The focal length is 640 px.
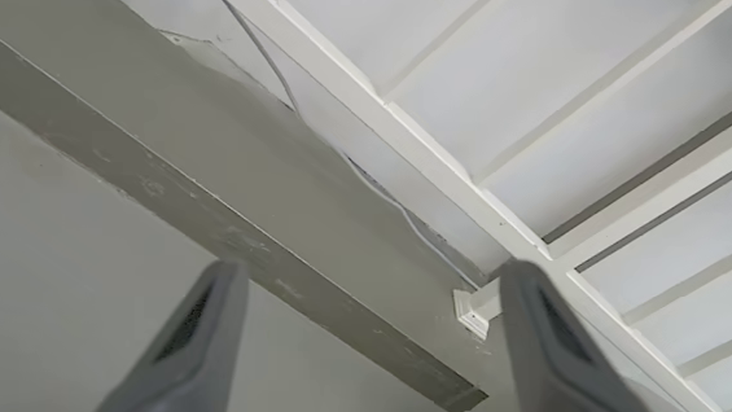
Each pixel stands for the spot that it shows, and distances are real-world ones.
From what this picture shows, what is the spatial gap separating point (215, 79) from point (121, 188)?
265 mm

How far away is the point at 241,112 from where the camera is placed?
37.45 inches

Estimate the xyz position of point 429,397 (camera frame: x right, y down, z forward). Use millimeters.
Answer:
(98, 299, 977)

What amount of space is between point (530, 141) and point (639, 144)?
1.089 ft

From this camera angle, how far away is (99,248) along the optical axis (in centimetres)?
69.4

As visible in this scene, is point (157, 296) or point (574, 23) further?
point (574, 23)

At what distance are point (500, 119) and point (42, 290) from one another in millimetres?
802

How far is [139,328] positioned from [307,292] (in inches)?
10.04

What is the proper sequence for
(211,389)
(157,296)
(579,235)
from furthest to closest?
(579,235) → (157,296) → (211,389)

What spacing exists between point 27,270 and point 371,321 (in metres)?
0.453

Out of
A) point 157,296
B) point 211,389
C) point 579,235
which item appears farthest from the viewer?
point 579,235

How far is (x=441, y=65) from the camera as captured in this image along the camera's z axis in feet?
3.538

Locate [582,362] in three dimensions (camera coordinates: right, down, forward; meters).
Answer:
(0.027, 0.020, 0.080)

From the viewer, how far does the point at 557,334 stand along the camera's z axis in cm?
8.6

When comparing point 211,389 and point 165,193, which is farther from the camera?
point 165,193

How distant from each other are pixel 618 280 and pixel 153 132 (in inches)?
36.15

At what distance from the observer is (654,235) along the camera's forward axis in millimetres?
1208

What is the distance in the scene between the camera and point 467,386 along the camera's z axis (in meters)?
0.972

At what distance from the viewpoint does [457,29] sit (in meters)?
0.801

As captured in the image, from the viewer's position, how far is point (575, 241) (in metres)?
0.990

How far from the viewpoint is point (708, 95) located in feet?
3.473

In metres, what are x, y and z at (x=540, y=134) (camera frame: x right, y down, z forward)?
(0.239, -0.098, 0.885)

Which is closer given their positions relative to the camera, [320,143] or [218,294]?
[218,294]
